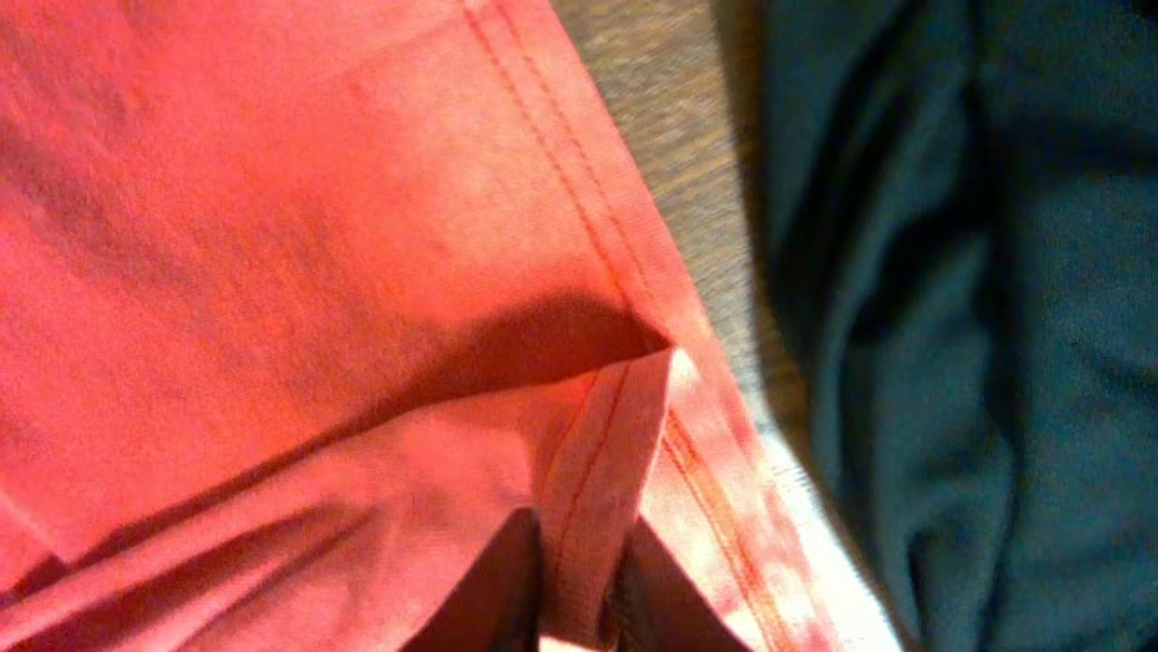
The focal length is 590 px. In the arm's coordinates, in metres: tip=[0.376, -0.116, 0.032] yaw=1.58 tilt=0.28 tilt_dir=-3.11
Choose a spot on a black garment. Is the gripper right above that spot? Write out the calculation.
Black garment: at (963, 116)
Going straight down, the gripper lands at: (572, 540)
Gap right in the picture ≈ 0.073 m
Gap up in the picture ≈ 0.071 m
Picture right, in the arm's axes = (cos(yaw), sin(yaw)) = (cos(1.58), sin(1.58)) = (-0.009, 1.000)
Picture up, in the arm's axes = (-sin(yaw), cos(yaw)) = (-1.000, -0.009)
Move = gap right × picture right + gap up × picture up = 0.073 × (-0.009, 1.000) + 0.071 × (-1.000, -0.009) = (-0.072, 0.072) m
Goal = tip + move = (0.376, -0.116) + (-0.072, 0.072) = (0.304, -0.044) m
Distance to move = √((-0.072)² + 0.072²) = 0.102 m
Lined up (within 0.02 m)? 0.102 ≥ 0.02, so no
